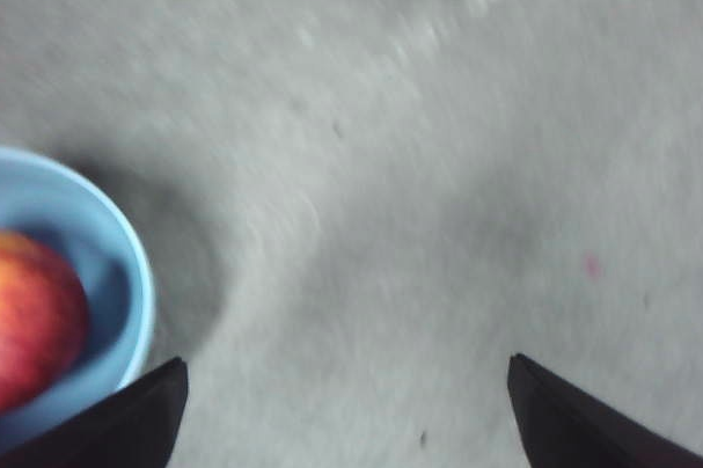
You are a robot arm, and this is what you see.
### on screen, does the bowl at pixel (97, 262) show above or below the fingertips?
Above

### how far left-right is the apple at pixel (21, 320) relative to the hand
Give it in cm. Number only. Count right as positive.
-11.0

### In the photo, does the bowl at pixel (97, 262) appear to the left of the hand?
Yes

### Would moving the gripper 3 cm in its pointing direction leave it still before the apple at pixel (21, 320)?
Yes

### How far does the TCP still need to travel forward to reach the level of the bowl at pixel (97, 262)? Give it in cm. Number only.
11.1

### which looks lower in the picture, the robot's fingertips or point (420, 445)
Point (420, 445)

